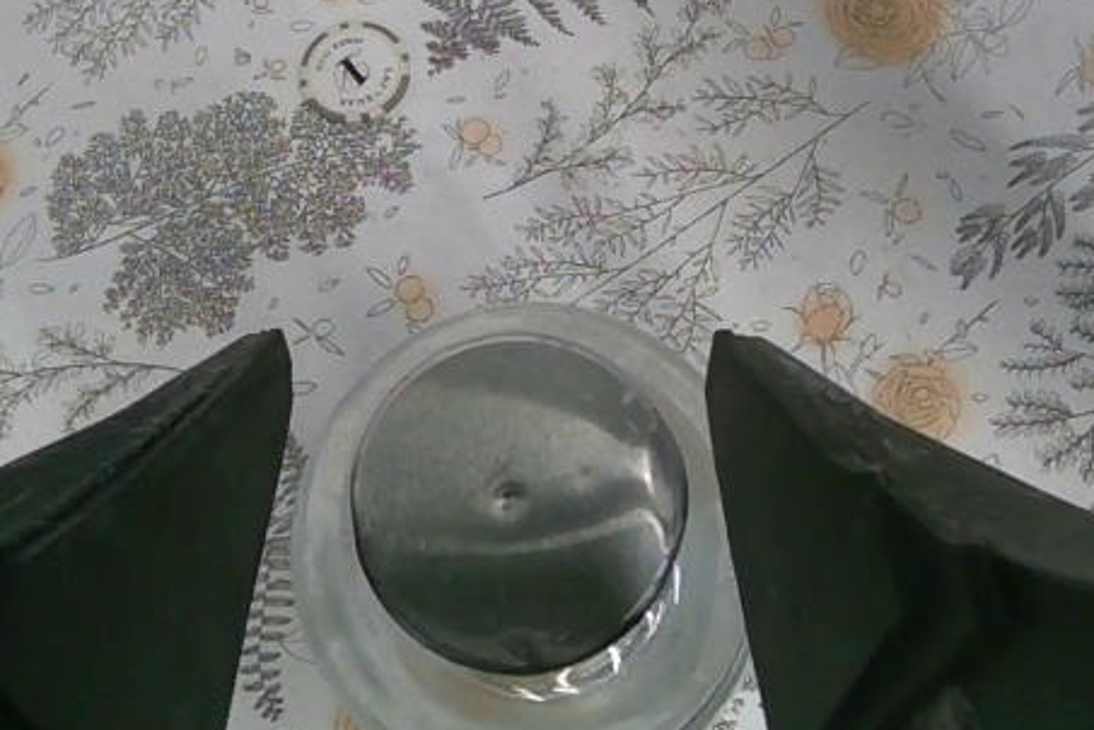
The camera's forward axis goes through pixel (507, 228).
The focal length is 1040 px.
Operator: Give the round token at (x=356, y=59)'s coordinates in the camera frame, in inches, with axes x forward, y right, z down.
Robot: (14.7, -2.1, -2.4)
